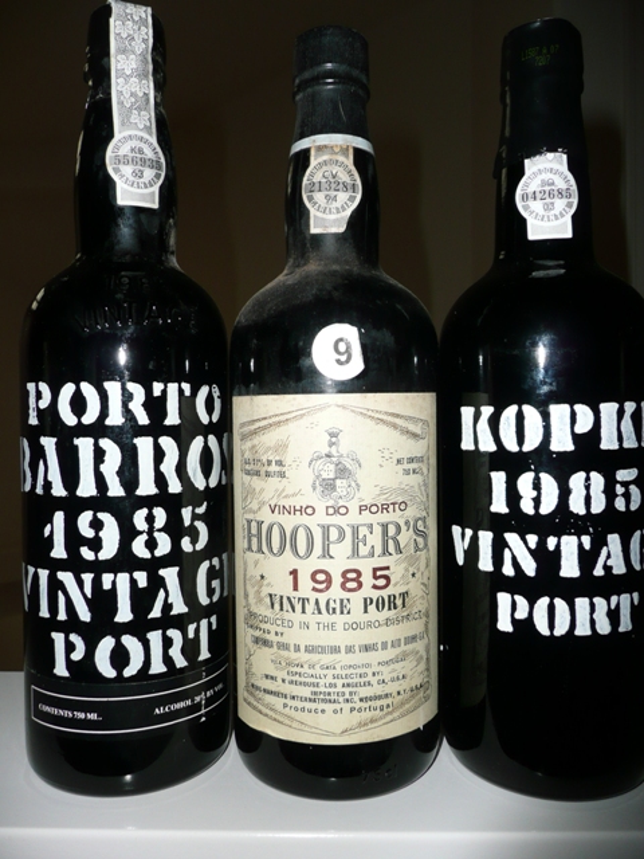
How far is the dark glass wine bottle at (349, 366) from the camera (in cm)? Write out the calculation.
Opposite edges: (329, 24), (339, 797)
Physical size ≈ 30.0 cm
Size in the image = sqrt((339 - 329)^2 + (797 - 24)^2) = 773 px
Focal length ≈ 690 px
Depth = focal length * physical size / size in the image = 690 * 30.0 / 773 = 26.8 cm
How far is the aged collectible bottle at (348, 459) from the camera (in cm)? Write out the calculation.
Opposite edges: (329, 28), (338, 799)
Physical size ≈ 29.9 cm
Size in the image = sqrt((338 - 329)^2 + (799 - 28)^2) = 771 px
Depth = focal length * physical size / size in the image = 690 * 29.9 / 771 = 26.8 cm
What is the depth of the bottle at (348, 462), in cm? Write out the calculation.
Opposite edges: (328, 28), (338, 798)
Physical size ≈ 29.9 cm
Size in the image = sqrt((338 - 328)^2 + (798 - 28)^2) = 770 px
Depth = focal length * physical size / size in the image = 690 * 29.9 / 770 = 26.8 cm
